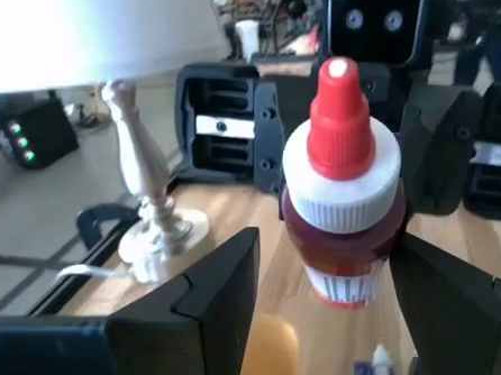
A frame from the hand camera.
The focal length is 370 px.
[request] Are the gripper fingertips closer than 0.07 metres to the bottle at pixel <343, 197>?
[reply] Yes
